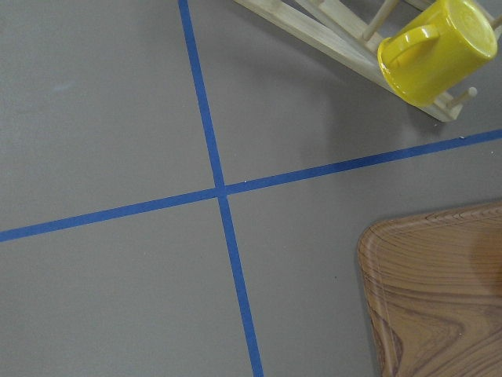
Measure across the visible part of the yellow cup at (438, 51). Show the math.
Actual size ≈ 6.4 cm
Edge pixels: (414, 19), (459, 80)
Apparent size = √((459 - 414)² + (80 - 19)²) = 76 px
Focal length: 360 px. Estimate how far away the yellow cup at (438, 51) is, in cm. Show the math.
Depth = focal length × actual size / apparent size = 360 × 6.4 / 76 = 30.3 cm
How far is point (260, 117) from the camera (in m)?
0.39
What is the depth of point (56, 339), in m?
0.36
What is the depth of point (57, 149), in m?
0.38
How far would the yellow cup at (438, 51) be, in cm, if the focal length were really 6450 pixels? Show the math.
Depth = focal length × actual size / apparent size = 6450 × 6.4 / 76 = 543.2 cm
